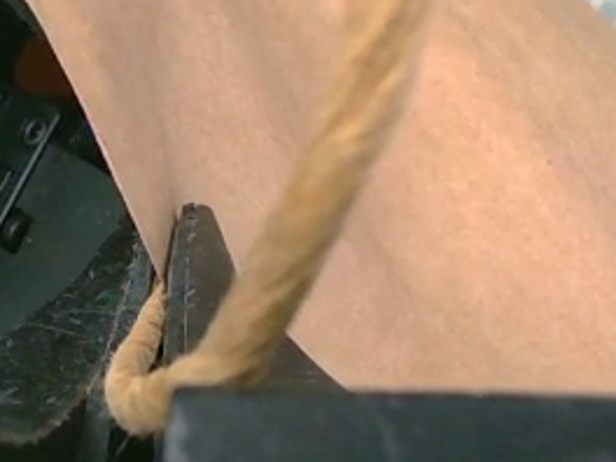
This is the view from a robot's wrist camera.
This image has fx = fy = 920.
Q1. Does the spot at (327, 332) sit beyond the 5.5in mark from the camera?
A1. yes

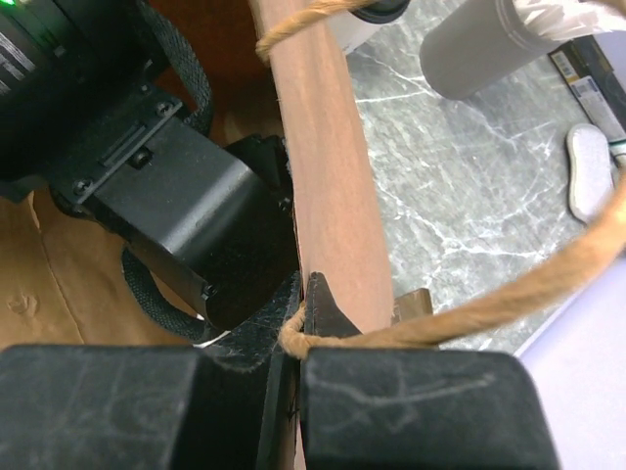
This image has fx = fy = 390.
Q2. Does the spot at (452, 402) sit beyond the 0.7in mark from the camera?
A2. yes

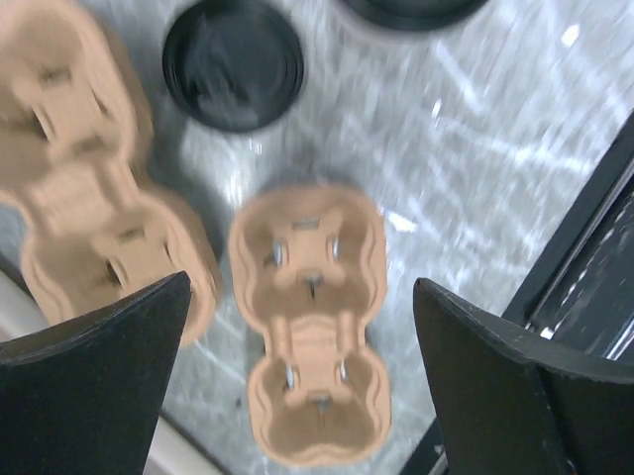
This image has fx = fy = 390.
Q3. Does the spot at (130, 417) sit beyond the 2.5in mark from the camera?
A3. yes

